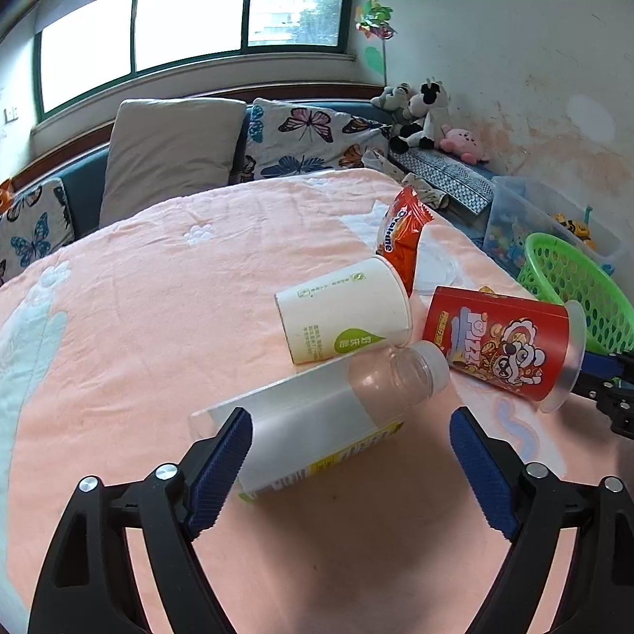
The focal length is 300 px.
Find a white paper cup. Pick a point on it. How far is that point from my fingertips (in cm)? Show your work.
Where the fingertips would meet: at (347, 410), depth ≈ 13.1 cm
White paper cup: at (356, 307), depth ≈ 19.4 cm
Ahead = object depth - fingertip depth = 19.4 - 13.1 = 6.3 cm
Right of the fingertips ≈ 0.5 cm
Down from the fingertips ≈ -5.1 cm
Total distance = sqrt(ahead^2 + right^2 + down^2) = sqrt(6.3^2 + 0.5^2 + (-5.1)^2) = 8.1 cm
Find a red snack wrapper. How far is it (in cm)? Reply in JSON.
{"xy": [405, 221], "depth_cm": 19.3}
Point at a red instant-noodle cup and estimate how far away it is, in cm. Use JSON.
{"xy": [524, 346], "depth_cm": 17.4}
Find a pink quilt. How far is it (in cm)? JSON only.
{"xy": [136, 315], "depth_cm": 24.0}
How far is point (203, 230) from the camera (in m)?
0.336
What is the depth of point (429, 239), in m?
0.356
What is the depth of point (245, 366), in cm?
21.7
